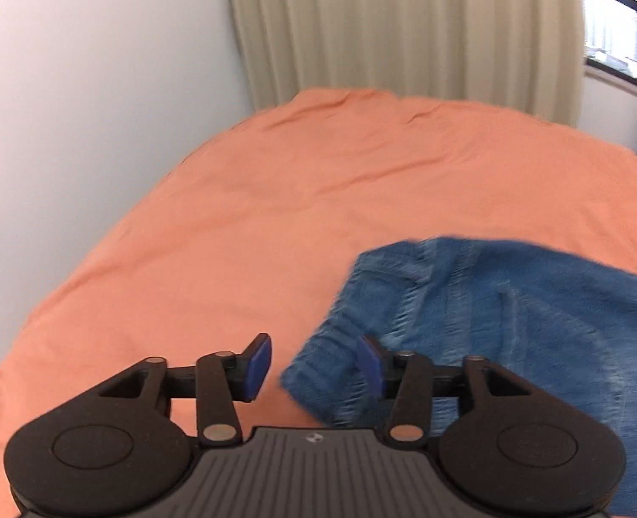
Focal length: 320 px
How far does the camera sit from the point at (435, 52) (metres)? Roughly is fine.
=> approximately 0.90 metres
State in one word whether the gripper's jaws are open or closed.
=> Open
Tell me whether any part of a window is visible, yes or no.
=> Yes, at the top right
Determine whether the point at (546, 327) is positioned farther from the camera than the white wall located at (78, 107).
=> no
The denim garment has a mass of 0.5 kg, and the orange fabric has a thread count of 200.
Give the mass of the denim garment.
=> 0.5 kg
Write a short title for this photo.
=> Gripper reaching toward blue denim
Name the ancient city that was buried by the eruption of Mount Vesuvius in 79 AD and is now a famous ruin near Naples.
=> Pompeii
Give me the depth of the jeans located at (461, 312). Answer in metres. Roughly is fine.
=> approximately 0.24 metres
